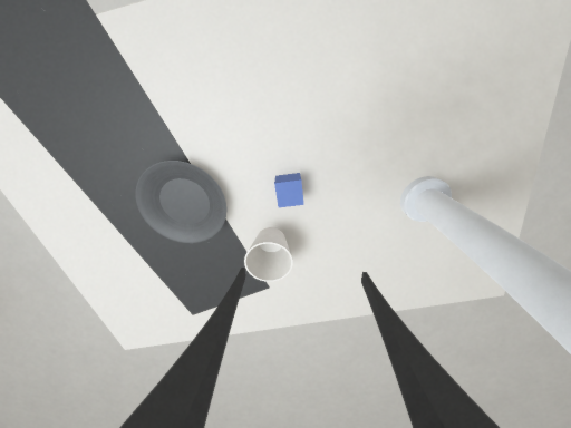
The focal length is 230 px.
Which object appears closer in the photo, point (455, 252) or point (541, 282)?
point (541, 282)

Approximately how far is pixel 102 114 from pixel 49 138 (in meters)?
0.116

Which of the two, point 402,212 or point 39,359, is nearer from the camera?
point 402,212

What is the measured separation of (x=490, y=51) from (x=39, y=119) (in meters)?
0.756

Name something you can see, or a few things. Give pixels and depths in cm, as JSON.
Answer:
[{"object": "plate", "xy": [181, 202], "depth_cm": 46.7}, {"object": "cube", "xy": [289, 190], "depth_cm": 41.0}, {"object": "cup", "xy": [269, 255], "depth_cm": 51.0}]

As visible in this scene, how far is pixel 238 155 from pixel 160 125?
143 millimetres

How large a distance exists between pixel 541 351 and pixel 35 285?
11.912ft

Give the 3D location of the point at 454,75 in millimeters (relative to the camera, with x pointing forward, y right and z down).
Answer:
(376, 274, -225)

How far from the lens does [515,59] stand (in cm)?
36.7

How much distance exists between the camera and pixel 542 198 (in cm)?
123.5

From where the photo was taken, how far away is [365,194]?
46.4cm

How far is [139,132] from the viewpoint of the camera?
414 millimetres

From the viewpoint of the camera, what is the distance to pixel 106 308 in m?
0.600

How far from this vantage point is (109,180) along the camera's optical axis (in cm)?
45.2

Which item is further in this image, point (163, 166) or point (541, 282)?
point (163, 166)

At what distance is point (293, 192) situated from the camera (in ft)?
1.352

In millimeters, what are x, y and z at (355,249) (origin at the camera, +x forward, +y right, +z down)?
(521, 156, 79)

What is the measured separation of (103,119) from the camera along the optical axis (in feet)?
1.329
